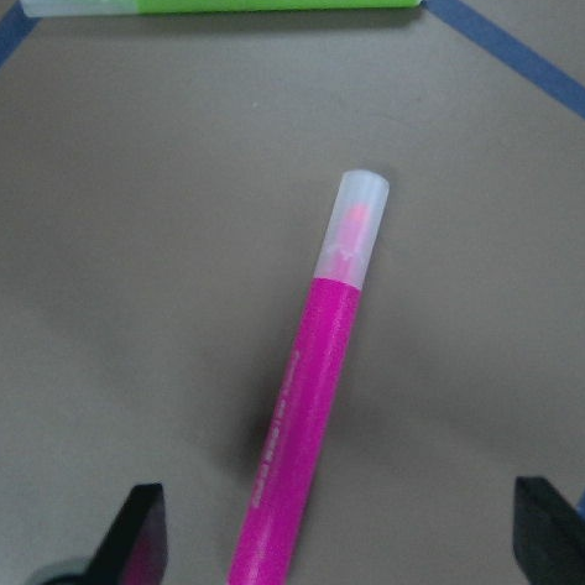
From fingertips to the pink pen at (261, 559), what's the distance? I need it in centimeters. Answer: 2.8 cm.
